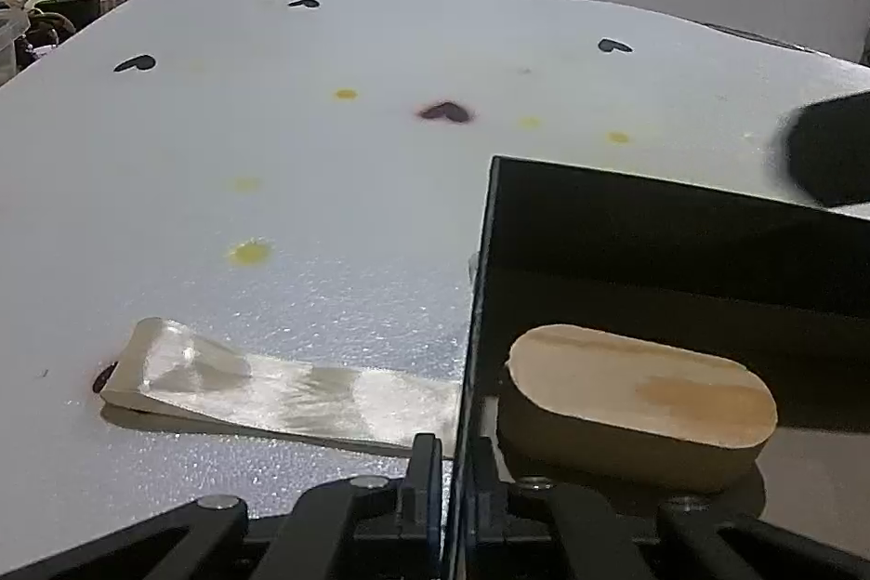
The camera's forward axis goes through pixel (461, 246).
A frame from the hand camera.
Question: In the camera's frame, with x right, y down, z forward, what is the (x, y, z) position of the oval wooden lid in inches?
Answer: 2.2, 1.4, 7.9

